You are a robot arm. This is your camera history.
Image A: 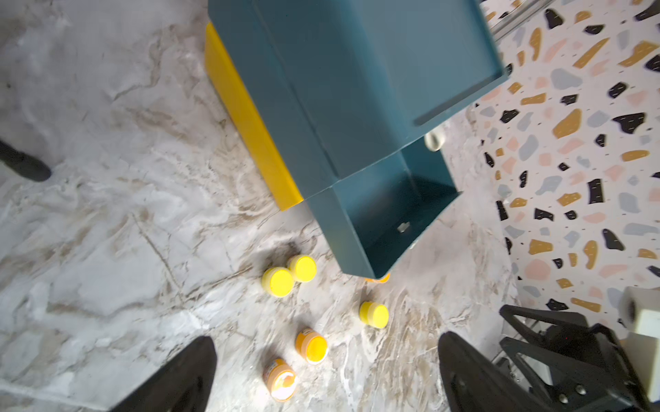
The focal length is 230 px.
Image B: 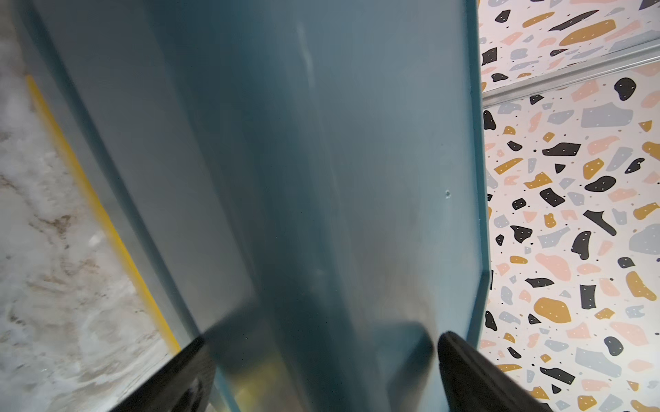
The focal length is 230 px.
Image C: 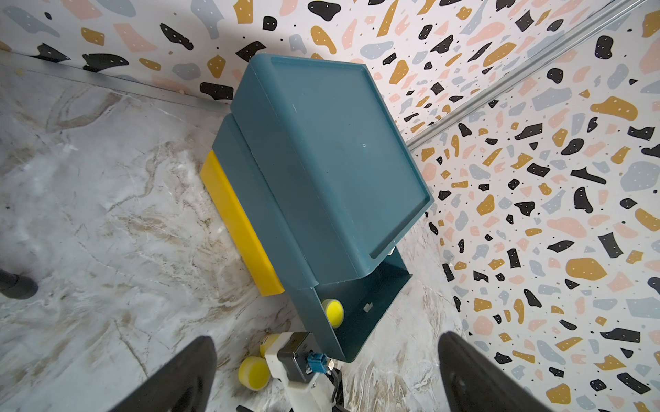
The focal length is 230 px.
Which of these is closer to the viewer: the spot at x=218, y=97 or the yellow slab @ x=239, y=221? The yellow slab @ x=239, y=221.
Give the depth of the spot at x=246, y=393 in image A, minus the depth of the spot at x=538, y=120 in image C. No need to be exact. -327 mm.
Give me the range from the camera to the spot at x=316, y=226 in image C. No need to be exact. 211 mm.
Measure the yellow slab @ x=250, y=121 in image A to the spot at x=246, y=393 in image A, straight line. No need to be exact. 300 mm.
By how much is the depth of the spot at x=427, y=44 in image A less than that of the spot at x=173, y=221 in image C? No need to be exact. 154 mm.
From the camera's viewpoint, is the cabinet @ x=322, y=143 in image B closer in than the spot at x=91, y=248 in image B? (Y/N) Y.
